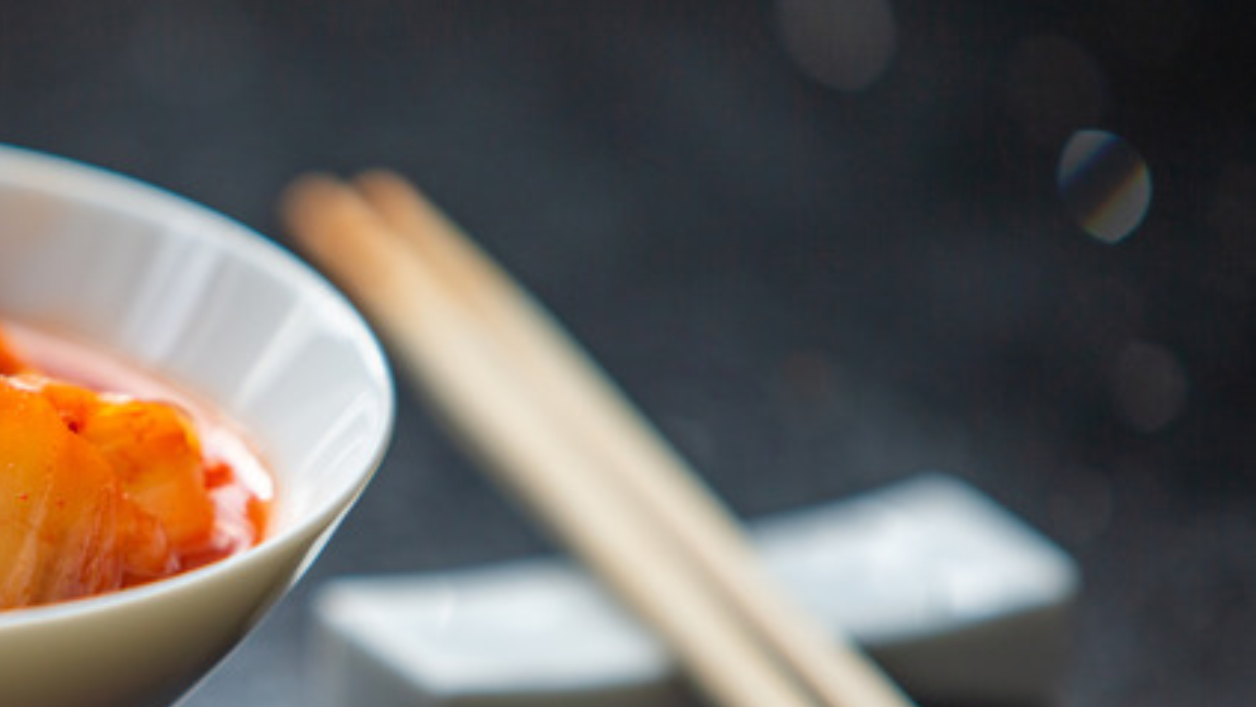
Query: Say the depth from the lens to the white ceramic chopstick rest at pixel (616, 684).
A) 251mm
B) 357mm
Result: B
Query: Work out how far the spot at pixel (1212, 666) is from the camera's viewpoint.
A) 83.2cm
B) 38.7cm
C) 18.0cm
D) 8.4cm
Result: B
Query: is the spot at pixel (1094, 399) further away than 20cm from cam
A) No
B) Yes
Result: B
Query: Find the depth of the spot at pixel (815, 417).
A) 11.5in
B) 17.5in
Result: B
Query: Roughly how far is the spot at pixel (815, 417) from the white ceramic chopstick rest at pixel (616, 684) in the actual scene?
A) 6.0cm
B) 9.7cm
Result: B
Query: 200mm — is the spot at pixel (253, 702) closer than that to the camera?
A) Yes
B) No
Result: B
